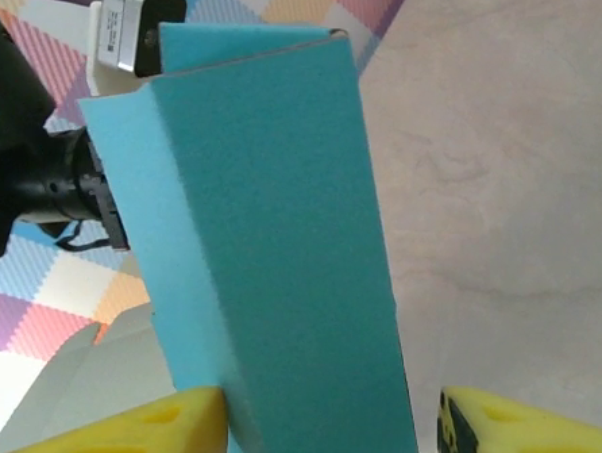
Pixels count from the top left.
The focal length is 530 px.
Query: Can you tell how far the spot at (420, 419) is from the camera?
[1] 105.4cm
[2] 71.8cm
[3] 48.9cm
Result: 3
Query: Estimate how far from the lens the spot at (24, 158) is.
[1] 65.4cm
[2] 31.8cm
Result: 2
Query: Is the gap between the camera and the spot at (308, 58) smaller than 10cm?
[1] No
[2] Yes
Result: 2
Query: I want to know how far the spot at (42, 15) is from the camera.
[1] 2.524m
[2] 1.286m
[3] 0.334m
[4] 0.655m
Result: 4
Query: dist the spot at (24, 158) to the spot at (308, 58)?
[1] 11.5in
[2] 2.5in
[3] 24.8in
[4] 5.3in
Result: 1
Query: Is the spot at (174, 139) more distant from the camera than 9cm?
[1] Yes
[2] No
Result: 2
